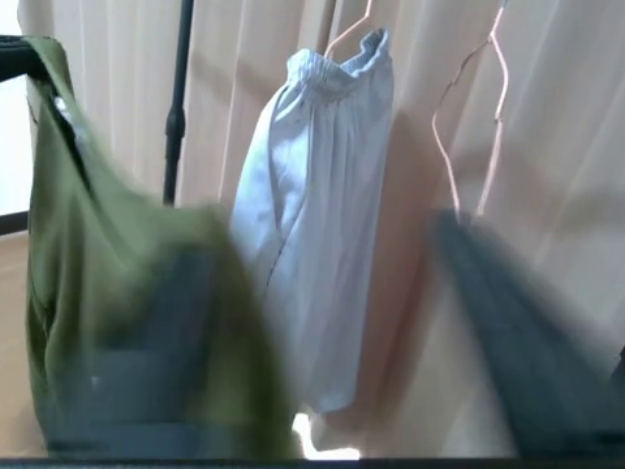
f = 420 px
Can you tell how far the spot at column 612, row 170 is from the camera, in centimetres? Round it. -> 57 cm.
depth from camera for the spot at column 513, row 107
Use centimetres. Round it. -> 61 cm.
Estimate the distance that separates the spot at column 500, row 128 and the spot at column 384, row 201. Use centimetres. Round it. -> 22 cm.
